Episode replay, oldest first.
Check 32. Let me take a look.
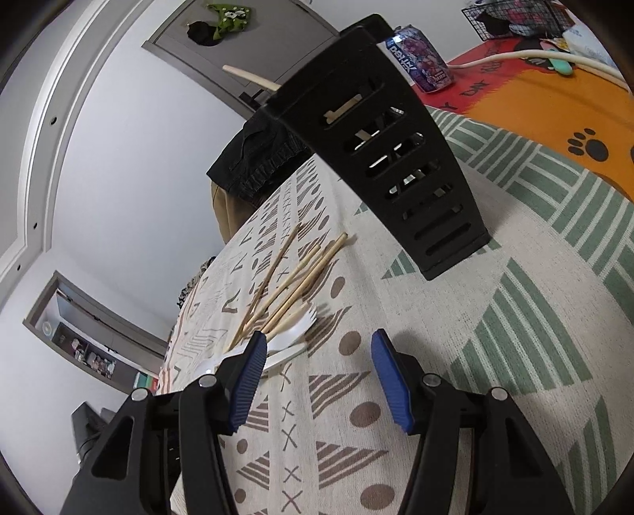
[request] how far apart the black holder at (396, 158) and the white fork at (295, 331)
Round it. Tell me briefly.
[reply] They're about 14cm apart.
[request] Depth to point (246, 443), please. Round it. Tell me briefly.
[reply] Roughly 16cm.
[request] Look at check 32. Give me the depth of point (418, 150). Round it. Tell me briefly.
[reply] About 8cm from the camera.
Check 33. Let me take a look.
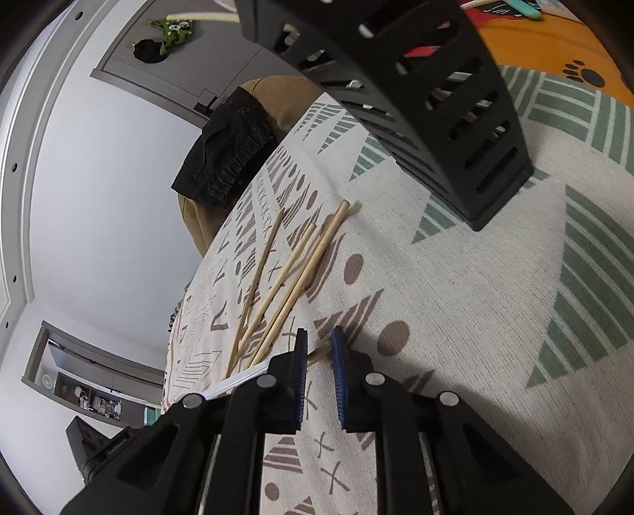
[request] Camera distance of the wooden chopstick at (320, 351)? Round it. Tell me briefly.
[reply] Roughly 13cm.
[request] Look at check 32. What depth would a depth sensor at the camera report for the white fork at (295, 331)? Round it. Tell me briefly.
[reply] Roughly 19cm.
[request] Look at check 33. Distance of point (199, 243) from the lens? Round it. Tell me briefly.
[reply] Looks like 57cm.
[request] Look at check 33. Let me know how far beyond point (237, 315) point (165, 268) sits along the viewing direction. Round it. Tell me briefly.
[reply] Around 149cm deeper.
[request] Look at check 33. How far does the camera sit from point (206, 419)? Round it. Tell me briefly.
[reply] It's about 6cm away.
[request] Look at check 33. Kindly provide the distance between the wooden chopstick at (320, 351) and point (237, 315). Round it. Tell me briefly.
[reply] About 13cm.
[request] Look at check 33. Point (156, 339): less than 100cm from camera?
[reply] No
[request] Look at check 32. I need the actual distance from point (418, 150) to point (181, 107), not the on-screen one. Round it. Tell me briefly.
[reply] About 181cm apart.
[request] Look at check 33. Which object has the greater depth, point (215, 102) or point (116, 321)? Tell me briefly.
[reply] point (116, 321)
